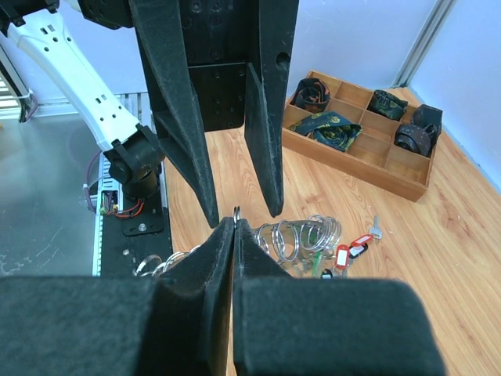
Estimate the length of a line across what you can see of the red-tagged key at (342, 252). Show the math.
True size ≈ 4.5 cm
Edge pixels: (341, 269), (343, 244)
Apparent size = √((343 − 341)² + (269 − 244)²) = 25 px
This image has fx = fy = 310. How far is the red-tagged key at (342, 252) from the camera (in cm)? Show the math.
Depth = focal length × true size / apparent size = 310 × 4.5 / 25 = 55.8 cm
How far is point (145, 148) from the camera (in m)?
0.485
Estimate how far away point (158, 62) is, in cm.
13.8
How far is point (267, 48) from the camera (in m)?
0.152
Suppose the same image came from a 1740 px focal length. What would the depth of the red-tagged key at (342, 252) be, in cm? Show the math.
Depth = focal length × true size / apparent size = 1740 × 4.5 / 25 = 313.2 cm
